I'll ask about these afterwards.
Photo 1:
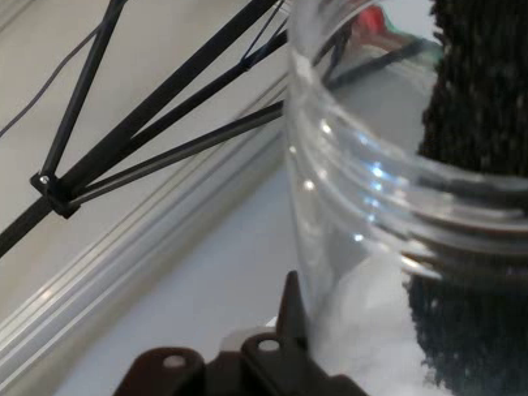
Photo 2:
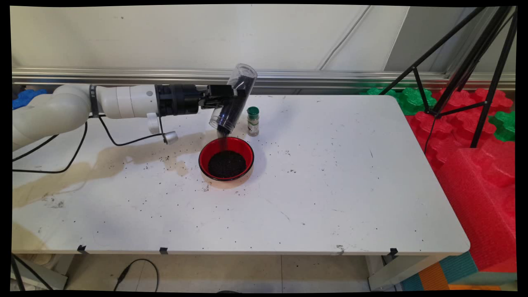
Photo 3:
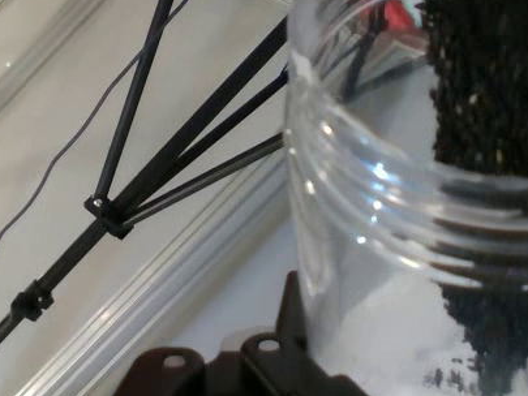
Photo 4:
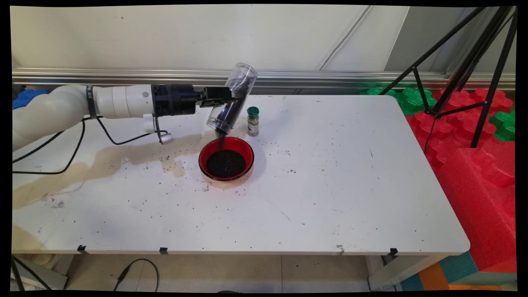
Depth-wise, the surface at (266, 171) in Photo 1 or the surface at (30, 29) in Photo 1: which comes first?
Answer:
the surface at (266, 171) in Photo 1
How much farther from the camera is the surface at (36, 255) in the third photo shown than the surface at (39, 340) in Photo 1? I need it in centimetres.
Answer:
69.7 cm
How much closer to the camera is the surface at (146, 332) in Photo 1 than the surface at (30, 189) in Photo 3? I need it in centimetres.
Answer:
107.2 cm
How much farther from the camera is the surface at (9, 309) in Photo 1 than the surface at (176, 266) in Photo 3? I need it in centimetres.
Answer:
26.9 cm
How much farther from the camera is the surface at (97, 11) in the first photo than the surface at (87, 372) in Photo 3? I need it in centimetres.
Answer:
116.8 cm
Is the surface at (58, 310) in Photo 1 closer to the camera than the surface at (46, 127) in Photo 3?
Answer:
yes
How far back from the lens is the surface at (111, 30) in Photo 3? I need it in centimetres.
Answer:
261.0 cm
